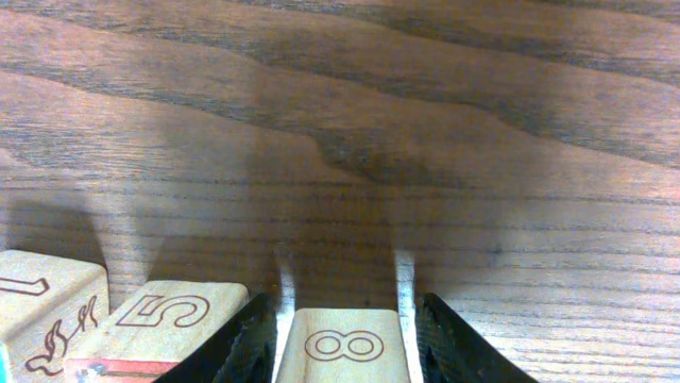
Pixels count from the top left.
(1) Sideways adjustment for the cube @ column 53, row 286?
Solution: 71 millimeters to the left.
